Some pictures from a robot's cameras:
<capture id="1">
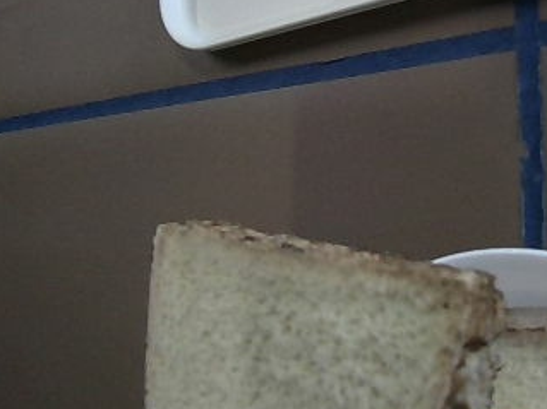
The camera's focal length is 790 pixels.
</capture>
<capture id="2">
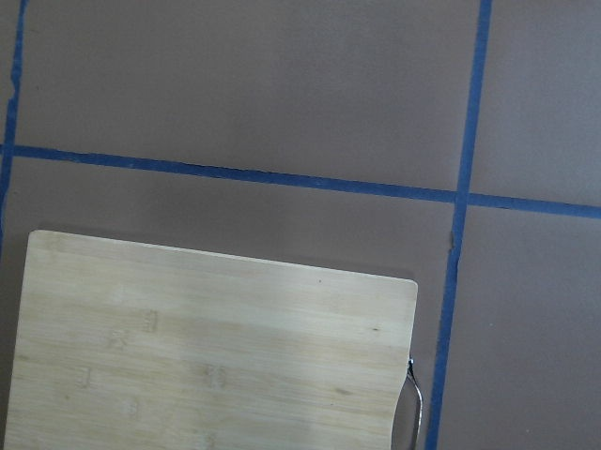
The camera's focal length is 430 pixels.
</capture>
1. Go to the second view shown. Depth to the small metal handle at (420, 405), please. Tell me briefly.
Around 37.4cm.
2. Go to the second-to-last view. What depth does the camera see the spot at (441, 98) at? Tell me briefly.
Estimated at 32.1cm.
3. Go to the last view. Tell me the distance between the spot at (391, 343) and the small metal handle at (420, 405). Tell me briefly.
That's roughly 6.4cm.
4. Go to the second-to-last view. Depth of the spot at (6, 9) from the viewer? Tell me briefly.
Somewhere near 55.4cm.
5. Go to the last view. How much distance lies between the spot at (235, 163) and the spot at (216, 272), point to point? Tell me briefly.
It's about 9.6cm.
